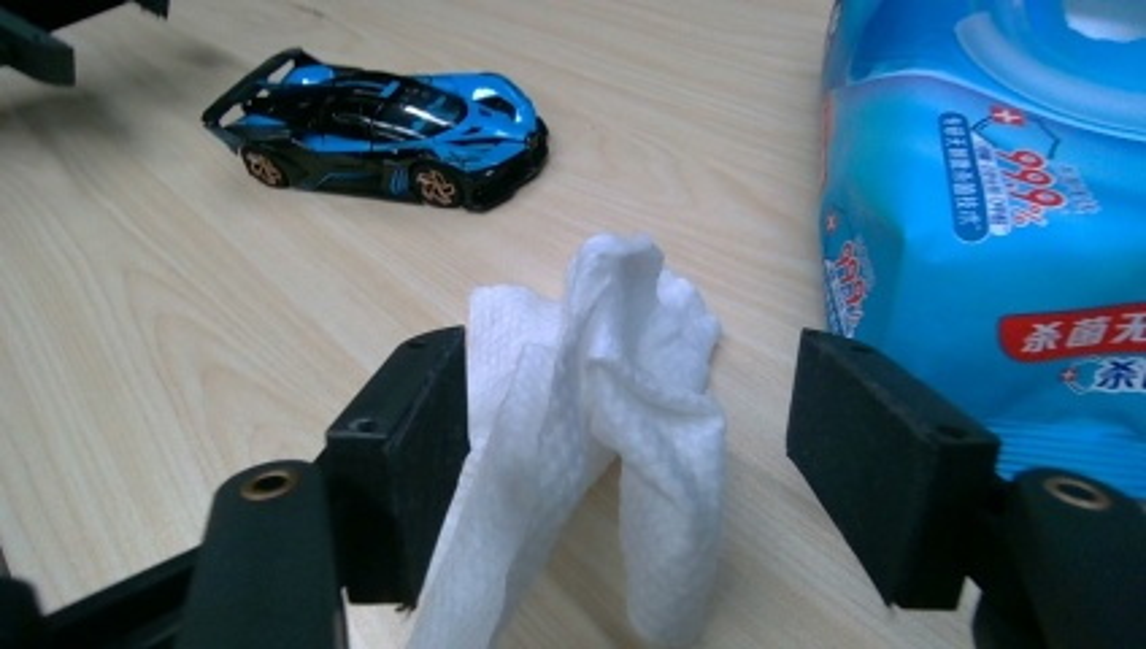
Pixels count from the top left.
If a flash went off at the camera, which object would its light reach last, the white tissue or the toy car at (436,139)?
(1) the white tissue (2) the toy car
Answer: 2
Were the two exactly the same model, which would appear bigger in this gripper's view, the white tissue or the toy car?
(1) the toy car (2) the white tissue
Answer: 2
